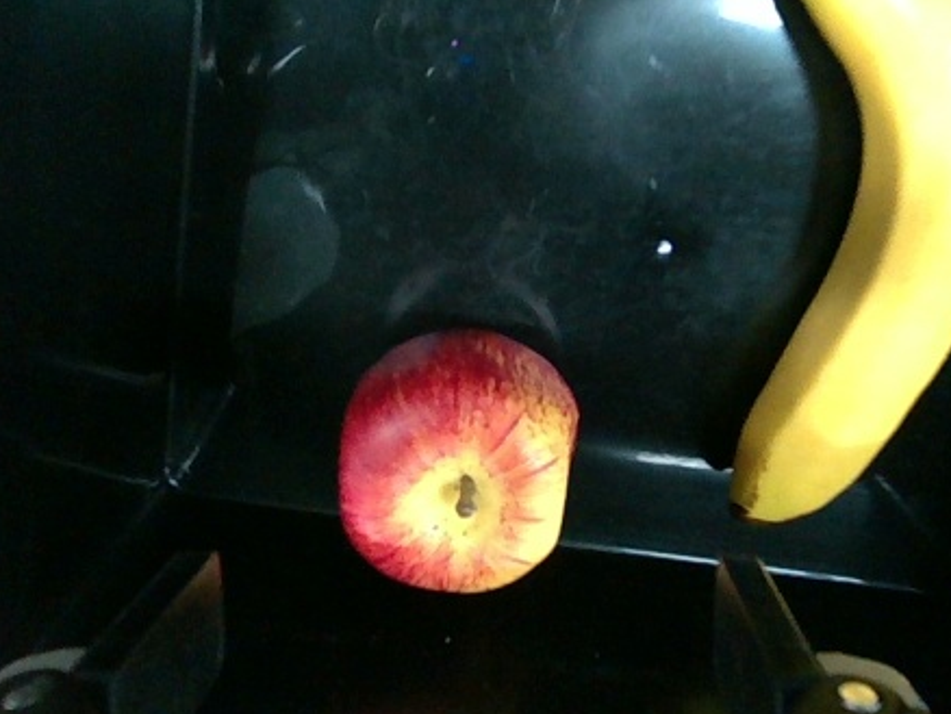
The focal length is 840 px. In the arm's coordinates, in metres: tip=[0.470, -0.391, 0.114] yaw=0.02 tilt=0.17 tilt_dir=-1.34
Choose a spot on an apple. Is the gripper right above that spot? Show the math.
Apple: pixel (459, 459)
Where the gripper would land: (473, 471)
Gap right in the image ≈ -0.003 m
Gap up in the image ≈ 0.003 m
Image right, in the arm's axes = (cos(yaw), sin(yaw)) = (cos(0.02), sin(0.02)) = (1.000, 0.020)
Image up, in the arm's axes = (-sin(yaw), cos(yaw)) = (-0.020, 1.000)
Move = gap right * image right + gap up * image up = -0.003 * (1.000, 0.020) + 0.003 * (-0.020, 1.000) = (-0.003, 0.003) m
Goal = tip + move = (0.470, -0.391) + (-0.003, 0.003) = (0.467, -0.388) m
Length of the move = sqrt((-0.003)^2 + 0.003^2) = 0.004 m
Lined up (within 0.02 m)? 0.004 < 0.02, so yes
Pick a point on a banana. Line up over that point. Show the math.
Banana: pixel (895, 187)
Where the gripper would land: (473, 471)
Gap right in the image ≈ 0.120 m
Gap up in the image ≈ 0.066 m
Image right, in the arm's axes = (cos(yaw), sin(yaw)) = (cos(0.02), sin(0.02)) = (1.000, 0.020)
Image up, in the arm's axes = (-sin(yaw), cos(yaw)) = (-0.020, 1.000)
Move = gap right * image right + gap up * image up = 0.120 * (1.000, 0.020) + 0.066 * (-0.020, 1.000) = (0.119, 0.068) m
Goal = tip + move = (0.470, -0.391) + (0.119, 0.068) = (0.589, -0.323) m
Length of the move = sqrt(0.119^2 + 0.068^2) = 0.137 m
Lined up before moving (within 0.02 m)? 0.137 >= 0.02, so no
